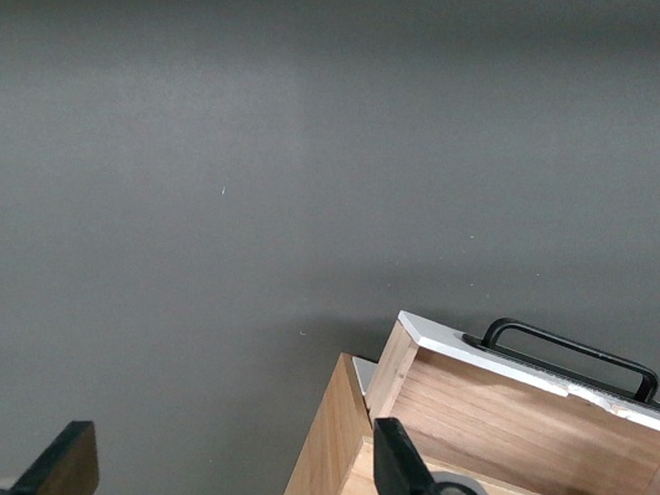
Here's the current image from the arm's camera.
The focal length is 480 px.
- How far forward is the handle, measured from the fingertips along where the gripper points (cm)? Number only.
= 27.7
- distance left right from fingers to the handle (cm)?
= right 28.6
